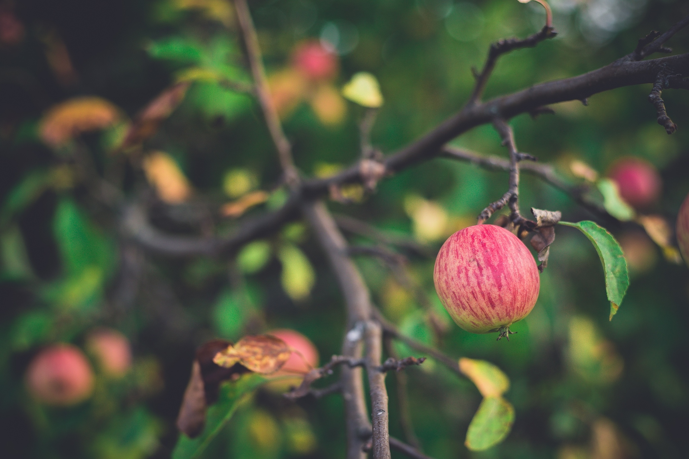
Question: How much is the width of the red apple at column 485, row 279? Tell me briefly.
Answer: 6.5 centimeters, roughly.

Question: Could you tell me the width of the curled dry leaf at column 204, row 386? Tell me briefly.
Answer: About 2.2 centimeters, judging by the image.

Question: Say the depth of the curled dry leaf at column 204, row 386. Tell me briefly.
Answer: Somewhere near 35.1 centimeters.

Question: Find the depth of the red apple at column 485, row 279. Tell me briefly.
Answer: Maybe 27.8 centimeters.

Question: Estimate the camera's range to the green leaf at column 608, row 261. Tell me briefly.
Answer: Looks like 27.6 centimeters.

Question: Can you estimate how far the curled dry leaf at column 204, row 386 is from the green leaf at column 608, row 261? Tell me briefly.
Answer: 27.8 centimeters

